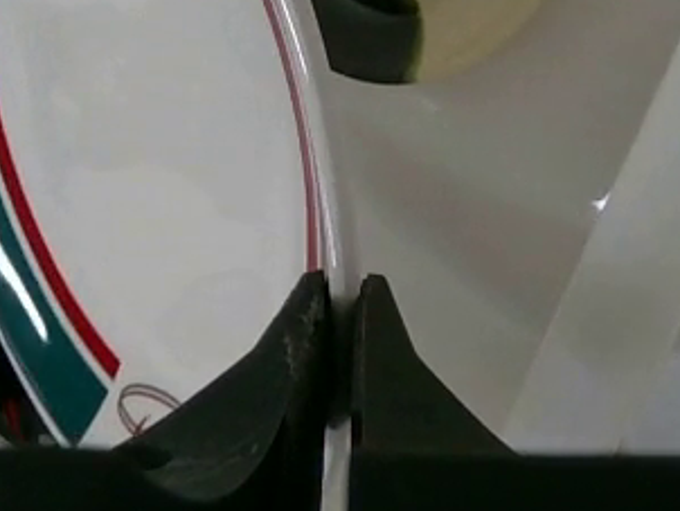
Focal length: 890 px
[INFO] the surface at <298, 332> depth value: 11 cm
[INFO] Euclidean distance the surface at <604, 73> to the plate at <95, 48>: 14 cm
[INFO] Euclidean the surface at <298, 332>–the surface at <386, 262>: 22 cm
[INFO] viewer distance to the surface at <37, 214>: 25 cm
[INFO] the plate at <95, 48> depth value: 20 cm
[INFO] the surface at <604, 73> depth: 25 cm
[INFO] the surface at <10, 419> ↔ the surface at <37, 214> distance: 39 cm
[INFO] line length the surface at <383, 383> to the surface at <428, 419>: 1 cm
